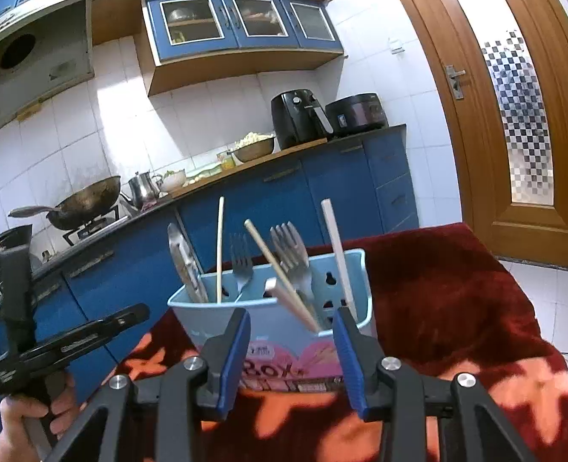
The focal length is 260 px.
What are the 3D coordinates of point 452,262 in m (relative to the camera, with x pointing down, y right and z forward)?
(0.040, 0.235, 0.307)

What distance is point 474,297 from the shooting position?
226 mm

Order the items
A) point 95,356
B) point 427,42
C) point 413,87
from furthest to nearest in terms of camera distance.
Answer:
point 413,87 → point 427,42 → point 95,356

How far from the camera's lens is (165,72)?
2.821 ft

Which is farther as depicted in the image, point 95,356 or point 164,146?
point 164,146

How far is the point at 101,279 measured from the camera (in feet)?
1.875

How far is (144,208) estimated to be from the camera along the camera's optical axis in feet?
3.185

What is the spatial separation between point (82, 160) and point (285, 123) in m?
0.968

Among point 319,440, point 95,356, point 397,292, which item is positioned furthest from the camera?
point 95,356

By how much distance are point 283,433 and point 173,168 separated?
118.6 centimetres

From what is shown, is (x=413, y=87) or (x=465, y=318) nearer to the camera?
(x=465, y=318)

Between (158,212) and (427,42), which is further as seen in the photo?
(427,42)

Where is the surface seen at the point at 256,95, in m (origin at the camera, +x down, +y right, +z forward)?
(-0.774, -0.158, 1.340)

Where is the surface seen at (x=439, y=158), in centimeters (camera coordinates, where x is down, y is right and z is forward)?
(-40.4, 83.3, 119.5)

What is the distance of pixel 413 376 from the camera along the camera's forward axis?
0.063m

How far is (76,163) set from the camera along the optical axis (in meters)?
0.863

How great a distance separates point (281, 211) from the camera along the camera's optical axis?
886 mm

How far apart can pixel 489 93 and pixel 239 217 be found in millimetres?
1252

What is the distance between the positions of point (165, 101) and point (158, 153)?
27.6 cm

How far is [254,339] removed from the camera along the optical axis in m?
0.203

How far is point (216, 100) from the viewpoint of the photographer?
47.88 inches

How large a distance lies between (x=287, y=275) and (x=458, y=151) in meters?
1.306

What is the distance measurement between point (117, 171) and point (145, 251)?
1.967 ft
